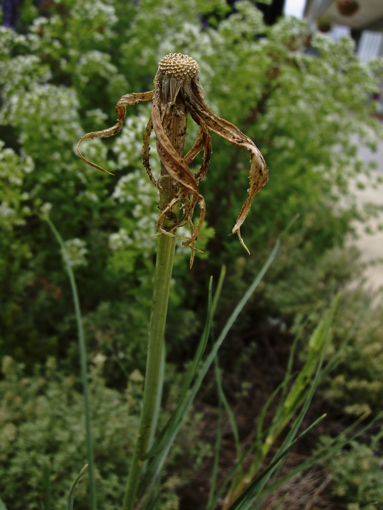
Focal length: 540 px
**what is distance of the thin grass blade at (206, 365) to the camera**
around 185 mm

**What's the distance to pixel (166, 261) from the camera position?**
around 150 mm

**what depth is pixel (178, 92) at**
around 130 mm

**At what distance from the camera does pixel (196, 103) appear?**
around 131 mm

